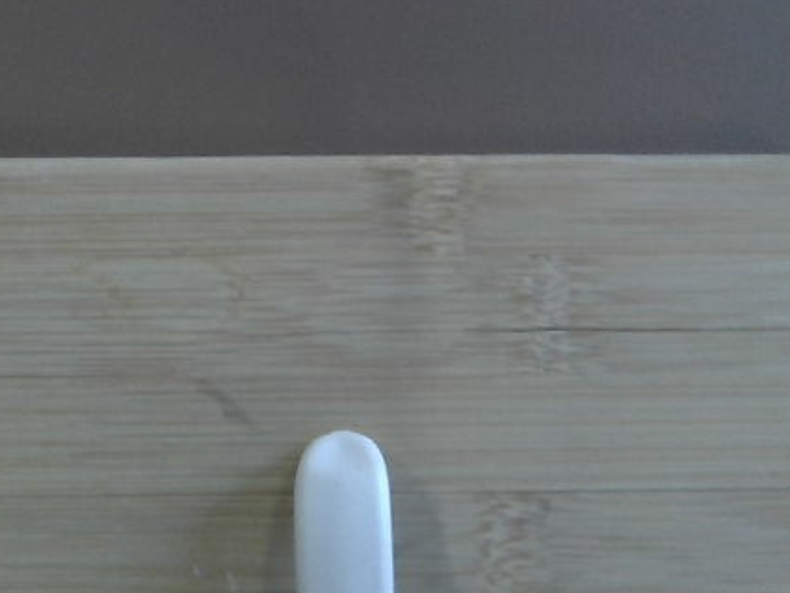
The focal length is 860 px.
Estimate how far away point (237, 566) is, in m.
0.16
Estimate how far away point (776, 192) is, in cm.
16.5
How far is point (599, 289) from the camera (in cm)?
16.3
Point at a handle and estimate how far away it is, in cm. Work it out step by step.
Location: (344, 558)
Endpoints: (296, 562), (393, 558)
Span in pixels = √((393 − 296)² + (562 − 558)²) = 97 px
Actual span ≈ 1.7 cm
Depth = focal length × actual span ÷ span in pixels = 860 × 1.7 ÷ 97 = 15.1 cm
